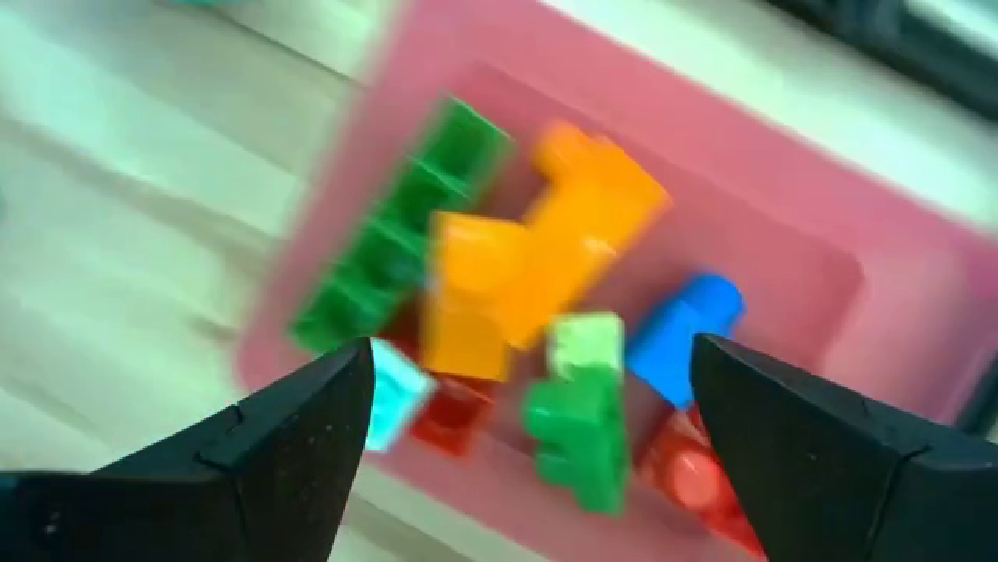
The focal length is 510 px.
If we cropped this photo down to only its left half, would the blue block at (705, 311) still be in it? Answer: No.
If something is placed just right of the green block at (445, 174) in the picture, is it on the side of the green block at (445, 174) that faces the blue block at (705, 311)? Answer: Yes.
